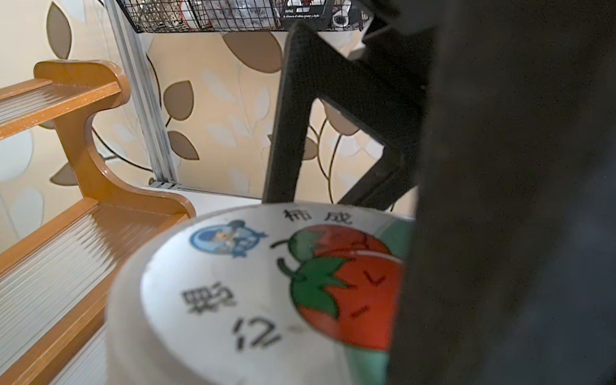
The actual distance between the spot at pixel [220, 5] and the spot at pixel [107, 203] is close to 0.28 m.
Between the spot at pixel [220, 5] and the spot at pixel [132, 225], the one more in the foreground is the spot at pixel [132, 225].
From where the picture was taken, the spot at pixel [202, 375] is about 0.05 m away.
Judging by eye, the spot at pixel [107, 203] is 0.44 m from the camera.
The depth of the spot at pixel [183, 69] is 0.74 m.
The camera sees the spot at pixel [179, 62] at a depth of 0.74 m.
Along the camera's viewing axis, the spot at pixel [215, 132] is 0.79 m out.
